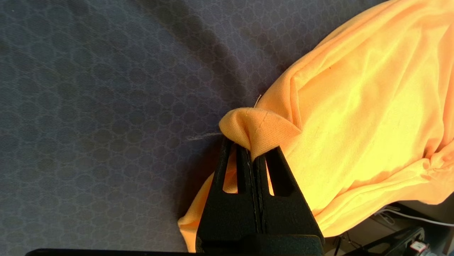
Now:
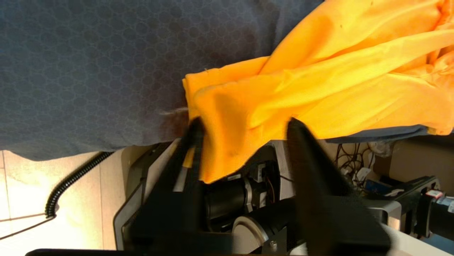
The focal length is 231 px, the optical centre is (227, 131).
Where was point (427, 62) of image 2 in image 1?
[424, 156]
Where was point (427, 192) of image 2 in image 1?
[411, 245]
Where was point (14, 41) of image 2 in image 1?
out of view
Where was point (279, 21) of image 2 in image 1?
hidden
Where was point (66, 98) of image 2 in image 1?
out of view
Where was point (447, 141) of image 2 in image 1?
hidden
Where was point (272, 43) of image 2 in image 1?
hidden
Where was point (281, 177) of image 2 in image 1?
hidden
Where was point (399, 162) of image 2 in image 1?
hidden
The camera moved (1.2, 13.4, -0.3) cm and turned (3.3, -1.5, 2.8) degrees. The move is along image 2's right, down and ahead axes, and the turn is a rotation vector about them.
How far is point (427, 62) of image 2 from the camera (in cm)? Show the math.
Match in image 1: (424, 156)
Lens distortion: small
With the camera's turn undone = (424, 156) rotated by (-3.3, 1.5, -2.8) degrees = (437, 160)
Shift in y = 160 − 62 = 98 px
Pixels from centre = 160 − 131 = 29 px
Depth = (focal length × move down − pixels from centre × move ahead) ÷ shift = (231 × 13.4 − 29 × (-0.3)) ÷ 98 = (3095.4 − (-8.7)) ÷ 98 = 3104.1 ÷ 98 = 31.7 cm
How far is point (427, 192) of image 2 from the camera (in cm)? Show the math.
Match in image 1: (411, 245)
Lens distortion: small
With the camera's turn undone = (411, 245) rotated by (-3.3, 1.5, -2.8) degrees = (433, 255)
Shift in y = 255 − 192 = 63 px
Pixels from centre = 255 − 131 = 124 px
Depth = (focal length × move down − pixels from centre × move ahead) ÷ shift = (231 × 13.4 − 124 × (-0.3)) ÷ 63 = (3095.4 − (-37.2)) ÷ 63 = 3132.6 ÷ 63 = 49.7 cm
